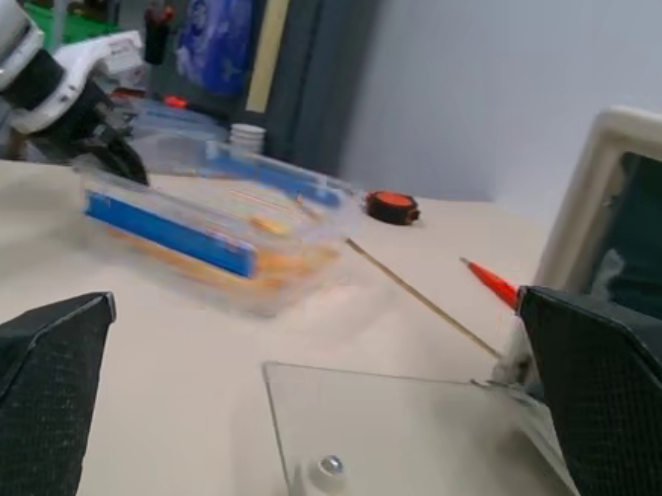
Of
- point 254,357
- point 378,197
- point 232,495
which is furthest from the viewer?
point 378,197

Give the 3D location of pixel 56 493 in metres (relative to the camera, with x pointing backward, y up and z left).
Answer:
(-0.073, -0.031, 0.035)

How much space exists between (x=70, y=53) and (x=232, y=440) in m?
0.31

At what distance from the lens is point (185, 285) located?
431 mm

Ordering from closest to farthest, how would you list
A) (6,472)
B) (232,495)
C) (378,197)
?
(6,472) → (232,495) → (378,197)

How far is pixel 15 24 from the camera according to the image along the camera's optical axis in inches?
15.02

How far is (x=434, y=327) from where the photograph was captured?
1.495 feet

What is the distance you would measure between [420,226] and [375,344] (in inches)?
13.45

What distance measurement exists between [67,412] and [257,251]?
0.33 m

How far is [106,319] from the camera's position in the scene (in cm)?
9.6

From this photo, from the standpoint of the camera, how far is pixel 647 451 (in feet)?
0.23

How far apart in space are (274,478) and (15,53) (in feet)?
1.04

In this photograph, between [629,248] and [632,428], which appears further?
[629,248]

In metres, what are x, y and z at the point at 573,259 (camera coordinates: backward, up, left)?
(-0.302, -0.006, -0.119)

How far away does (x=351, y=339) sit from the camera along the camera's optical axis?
1.342 feet

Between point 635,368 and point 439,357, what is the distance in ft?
1.13

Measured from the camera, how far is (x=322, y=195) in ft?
1.77

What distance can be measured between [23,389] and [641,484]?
0.07 metres

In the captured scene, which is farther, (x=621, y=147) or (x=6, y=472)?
(x=621, y=147)

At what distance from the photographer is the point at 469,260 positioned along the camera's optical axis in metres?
0.61

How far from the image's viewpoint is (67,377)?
0.08 meters

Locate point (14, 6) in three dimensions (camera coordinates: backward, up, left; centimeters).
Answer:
(-38.2, 15.9, 20.8)
